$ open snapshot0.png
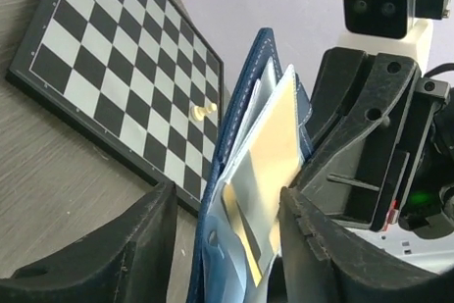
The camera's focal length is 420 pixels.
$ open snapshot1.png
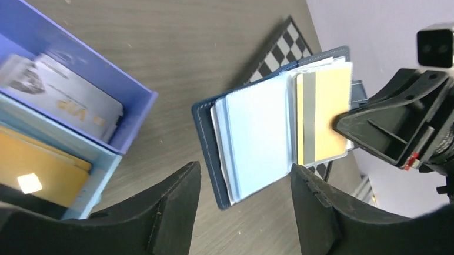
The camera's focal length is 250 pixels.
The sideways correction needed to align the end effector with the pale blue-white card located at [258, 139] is 1.1 cm right.
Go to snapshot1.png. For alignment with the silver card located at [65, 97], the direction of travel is left.
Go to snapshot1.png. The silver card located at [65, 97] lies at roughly 25.2 cm from the camera.
